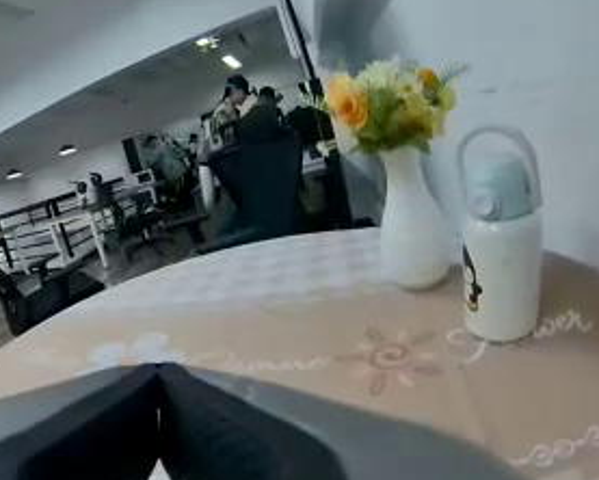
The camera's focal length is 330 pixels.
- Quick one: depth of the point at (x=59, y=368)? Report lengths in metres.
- 0.403 m
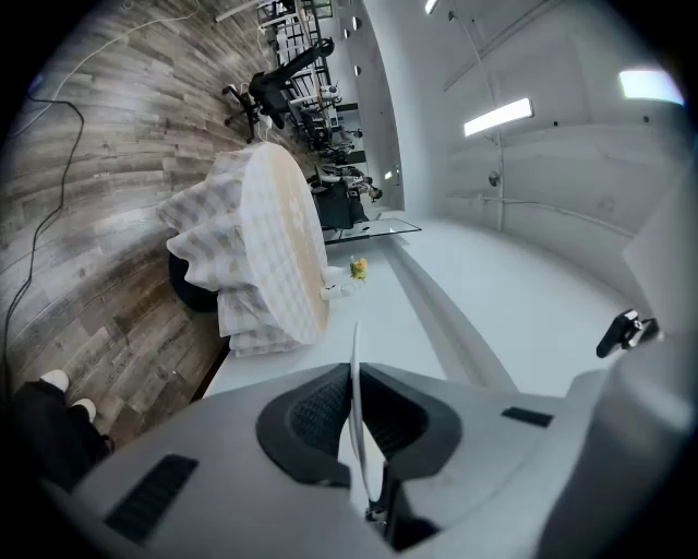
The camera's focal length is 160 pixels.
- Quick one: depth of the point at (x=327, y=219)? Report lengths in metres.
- 1.655 m
